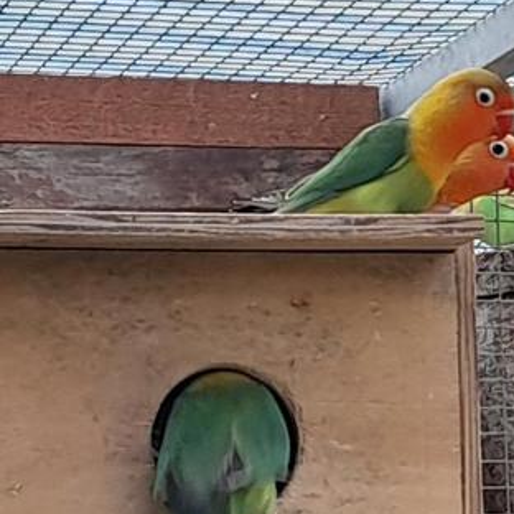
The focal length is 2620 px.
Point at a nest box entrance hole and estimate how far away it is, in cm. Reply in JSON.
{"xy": [254, 378], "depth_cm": 123.5}
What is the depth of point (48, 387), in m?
1.218
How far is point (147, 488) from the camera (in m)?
1.220
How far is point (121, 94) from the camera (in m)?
1.525
